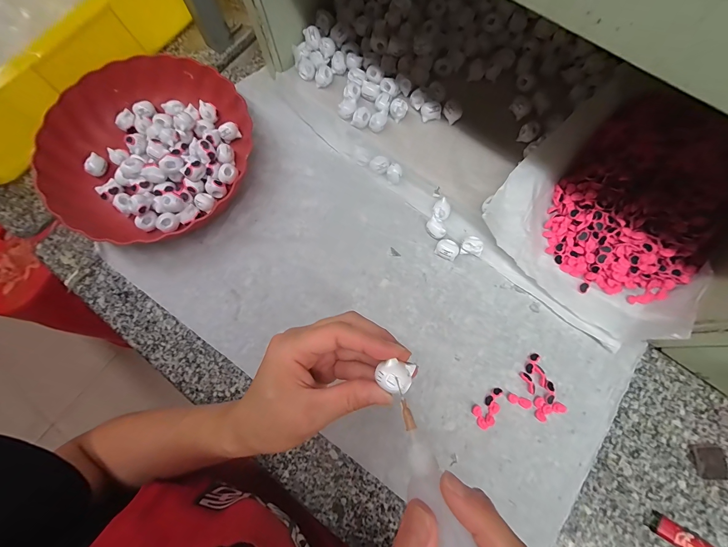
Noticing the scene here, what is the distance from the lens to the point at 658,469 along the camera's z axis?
32.1 cm

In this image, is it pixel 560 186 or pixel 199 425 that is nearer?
pixel 199 425

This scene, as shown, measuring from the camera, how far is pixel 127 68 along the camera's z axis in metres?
0.398

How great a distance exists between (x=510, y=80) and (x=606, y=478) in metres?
0.480

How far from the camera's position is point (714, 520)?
0.310 meters

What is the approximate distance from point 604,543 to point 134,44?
2.634ft

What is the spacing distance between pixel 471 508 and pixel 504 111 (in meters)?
0.440

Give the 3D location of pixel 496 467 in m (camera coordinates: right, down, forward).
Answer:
(0.138, 0.201, 0.322)

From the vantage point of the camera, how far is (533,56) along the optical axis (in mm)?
415

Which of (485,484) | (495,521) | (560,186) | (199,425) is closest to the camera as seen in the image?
(495,521)

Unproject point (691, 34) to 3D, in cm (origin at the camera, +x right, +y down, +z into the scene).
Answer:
(15.2, -11.1, 14.4)

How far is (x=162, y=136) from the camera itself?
0.388m

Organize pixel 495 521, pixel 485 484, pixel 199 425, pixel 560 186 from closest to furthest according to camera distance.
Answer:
pixel 495 521, pixel 199 425, pixel 485 484, pixel 560 186

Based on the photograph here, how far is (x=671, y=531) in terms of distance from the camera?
0.980 ft

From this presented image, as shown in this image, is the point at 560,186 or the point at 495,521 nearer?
the point at 495,521

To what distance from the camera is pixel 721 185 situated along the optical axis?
33.2cm

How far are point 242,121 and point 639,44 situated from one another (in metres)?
0.396

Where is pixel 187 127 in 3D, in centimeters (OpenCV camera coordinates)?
(-22.4, -18.5, 39.4)

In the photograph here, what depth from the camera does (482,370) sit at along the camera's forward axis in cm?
34.8

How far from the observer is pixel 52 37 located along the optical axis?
0.341 m

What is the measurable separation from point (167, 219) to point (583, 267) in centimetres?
48.4

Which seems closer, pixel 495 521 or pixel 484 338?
pixel 495 521

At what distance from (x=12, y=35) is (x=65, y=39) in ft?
0.216
